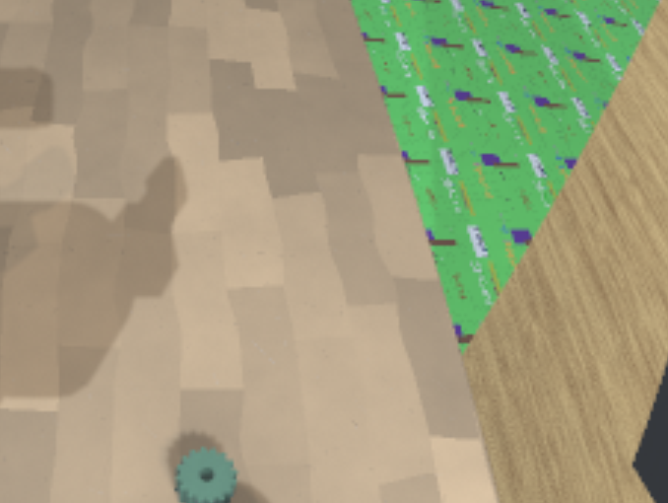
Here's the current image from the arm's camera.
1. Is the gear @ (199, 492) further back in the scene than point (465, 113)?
Nope
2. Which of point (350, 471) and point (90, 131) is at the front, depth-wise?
Point (350, 471)
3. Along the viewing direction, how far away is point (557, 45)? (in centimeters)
229.5 centimeters
